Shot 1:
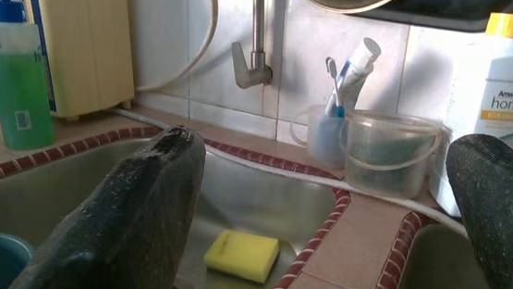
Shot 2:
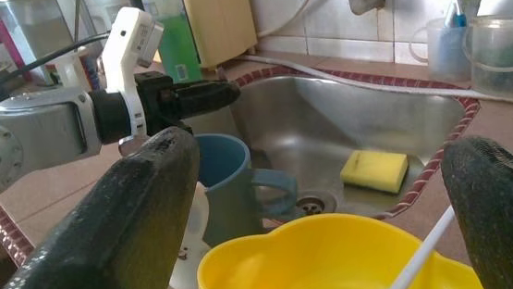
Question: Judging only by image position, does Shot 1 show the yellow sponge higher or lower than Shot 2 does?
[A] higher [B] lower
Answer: B

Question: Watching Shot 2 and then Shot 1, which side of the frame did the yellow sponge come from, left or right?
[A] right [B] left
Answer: A

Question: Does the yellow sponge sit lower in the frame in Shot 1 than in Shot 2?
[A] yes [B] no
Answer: A

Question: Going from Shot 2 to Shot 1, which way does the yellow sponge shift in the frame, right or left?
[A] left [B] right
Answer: A

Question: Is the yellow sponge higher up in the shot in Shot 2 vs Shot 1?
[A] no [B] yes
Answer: B

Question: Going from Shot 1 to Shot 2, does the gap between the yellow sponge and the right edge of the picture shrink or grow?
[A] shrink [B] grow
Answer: A

